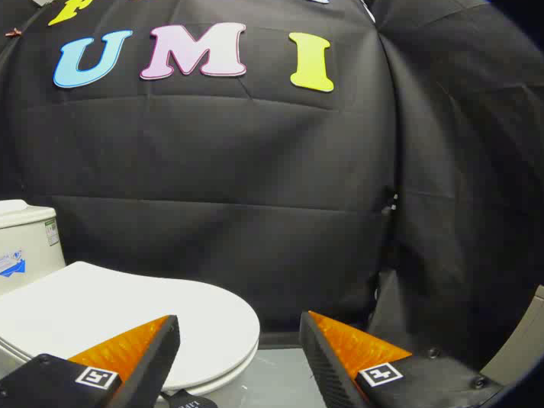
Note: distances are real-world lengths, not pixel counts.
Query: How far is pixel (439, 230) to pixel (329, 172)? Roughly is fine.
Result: around 42 cm
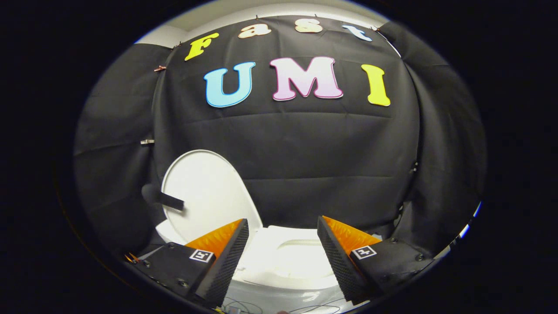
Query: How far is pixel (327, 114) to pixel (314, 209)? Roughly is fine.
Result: around 61 cm
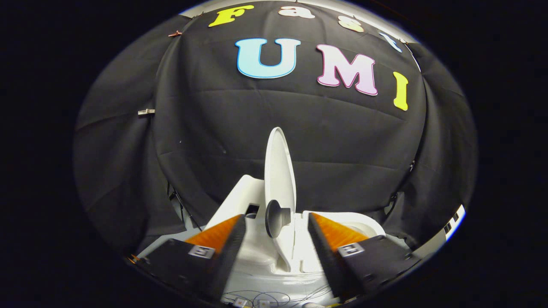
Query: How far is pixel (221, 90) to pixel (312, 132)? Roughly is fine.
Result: around 52 cm
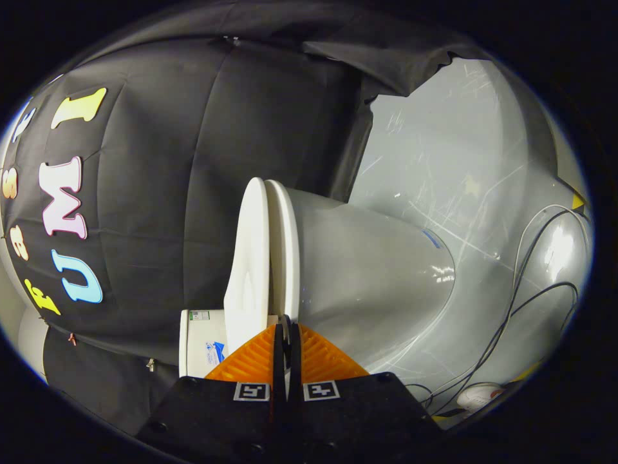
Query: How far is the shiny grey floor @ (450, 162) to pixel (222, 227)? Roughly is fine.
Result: around 70 cm
